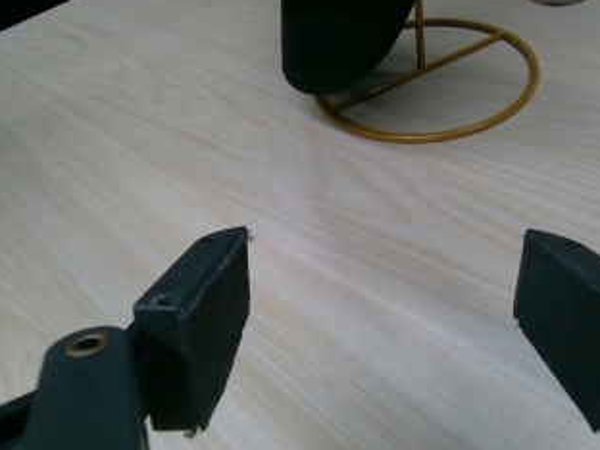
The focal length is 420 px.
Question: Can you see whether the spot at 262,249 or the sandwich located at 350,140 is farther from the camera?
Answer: no sandwich in this image

